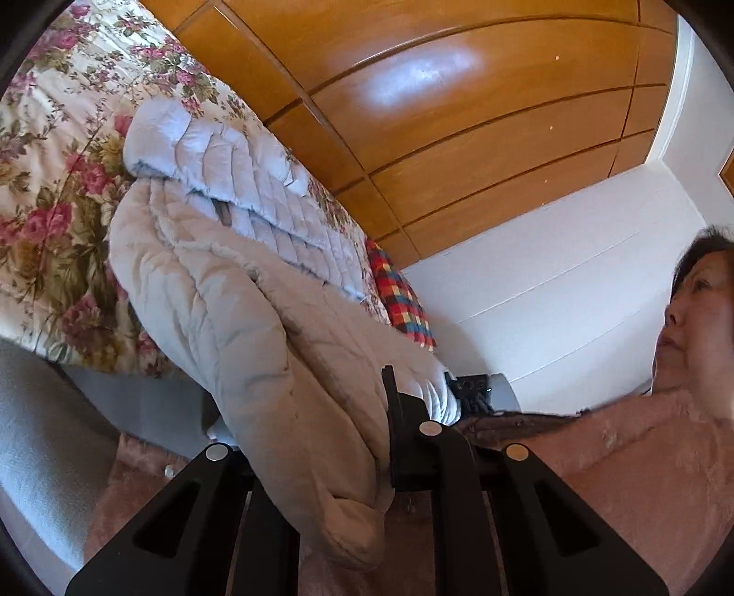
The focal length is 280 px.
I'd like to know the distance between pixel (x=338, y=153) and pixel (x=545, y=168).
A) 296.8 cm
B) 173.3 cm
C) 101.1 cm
C
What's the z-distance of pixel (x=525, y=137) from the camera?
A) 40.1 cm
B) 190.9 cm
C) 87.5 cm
C
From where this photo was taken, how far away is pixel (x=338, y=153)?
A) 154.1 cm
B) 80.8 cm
B
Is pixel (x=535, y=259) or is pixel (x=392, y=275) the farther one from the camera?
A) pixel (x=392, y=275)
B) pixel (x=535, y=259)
B
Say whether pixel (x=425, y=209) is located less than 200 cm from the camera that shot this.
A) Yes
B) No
A
